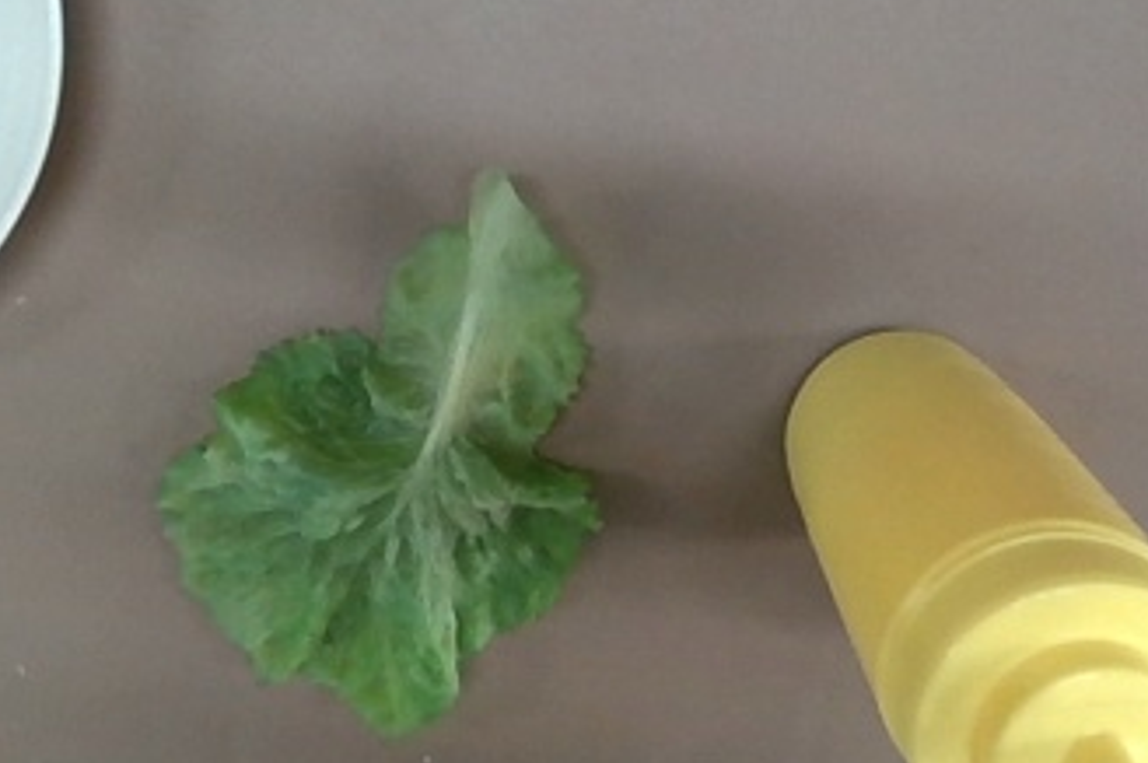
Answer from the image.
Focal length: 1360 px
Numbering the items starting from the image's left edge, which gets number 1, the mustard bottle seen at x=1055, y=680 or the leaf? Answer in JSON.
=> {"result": "the leaf"}
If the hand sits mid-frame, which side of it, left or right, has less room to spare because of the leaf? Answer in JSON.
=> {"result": "left"}
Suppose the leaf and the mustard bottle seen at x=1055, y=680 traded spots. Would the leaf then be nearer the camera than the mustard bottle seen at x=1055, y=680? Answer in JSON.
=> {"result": "yes"}
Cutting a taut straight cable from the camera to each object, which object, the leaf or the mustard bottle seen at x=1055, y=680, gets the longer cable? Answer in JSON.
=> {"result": "the leaf"}
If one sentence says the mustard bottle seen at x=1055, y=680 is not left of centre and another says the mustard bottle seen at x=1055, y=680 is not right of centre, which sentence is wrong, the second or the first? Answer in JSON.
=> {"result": "the second"}
